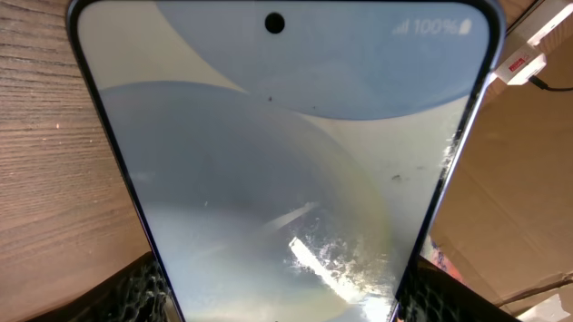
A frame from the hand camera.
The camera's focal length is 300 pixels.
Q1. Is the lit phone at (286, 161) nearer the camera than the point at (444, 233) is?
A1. yes

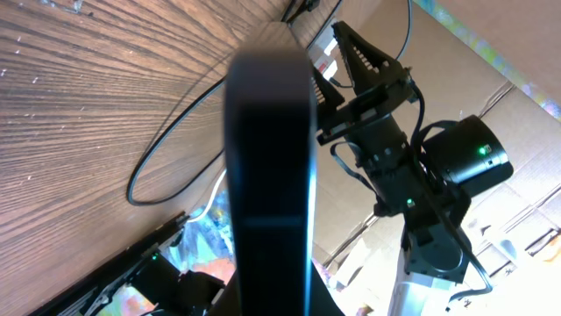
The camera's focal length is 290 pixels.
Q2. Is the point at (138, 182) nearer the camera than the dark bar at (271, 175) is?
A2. no

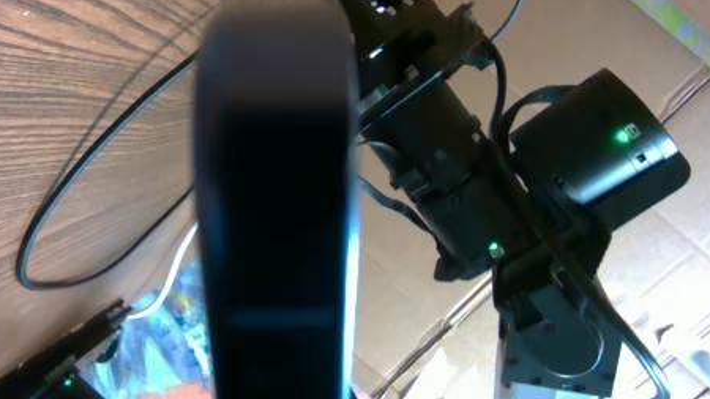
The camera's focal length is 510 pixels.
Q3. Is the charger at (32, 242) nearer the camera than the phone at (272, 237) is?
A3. no

